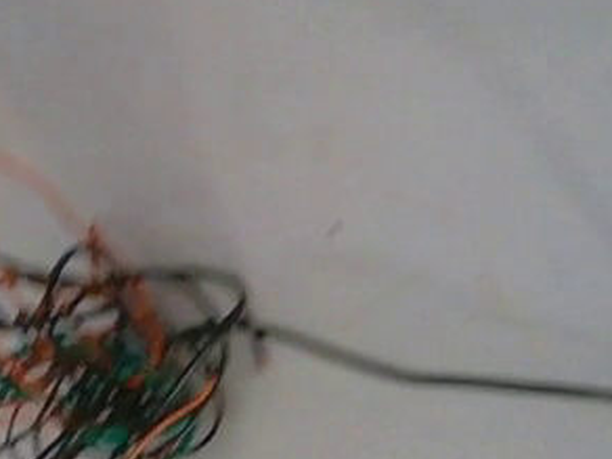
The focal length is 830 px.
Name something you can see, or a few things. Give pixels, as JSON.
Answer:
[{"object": "cables", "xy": [63, 380]}]

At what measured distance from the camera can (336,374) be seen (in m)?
0.243

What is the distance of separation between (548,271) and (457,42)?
0.065 meters

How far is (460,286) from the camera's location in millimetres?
222

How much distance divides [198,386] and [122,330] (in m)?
0.038

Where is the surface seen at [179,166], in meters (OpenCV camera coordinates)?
(-0.045, -0.022, 0.289)

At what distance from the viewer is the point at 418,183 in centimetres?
23.1

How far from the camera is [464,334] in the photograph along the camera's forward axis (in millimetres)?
220

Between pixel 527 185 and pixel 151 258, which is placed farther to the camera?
pixel 151 258

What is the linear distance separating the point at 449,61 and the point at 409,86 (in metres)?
0.013

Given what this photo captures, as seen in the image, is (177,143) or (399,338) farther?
(177,143)

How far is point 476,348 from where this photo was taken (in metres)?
0.217

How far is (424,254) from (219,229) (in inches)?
3.05

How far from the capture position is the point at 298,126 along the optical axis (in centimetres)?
25.8

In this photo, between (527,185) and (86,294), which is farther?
(86,294)

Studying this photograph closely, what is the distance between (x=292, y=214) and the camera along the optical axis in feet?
0.844

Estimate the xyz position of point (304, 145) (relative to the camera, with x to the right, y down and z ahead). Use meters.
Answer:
(-0.001, -0.025, 0.256)

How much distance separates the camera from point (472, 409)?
0.710 ft
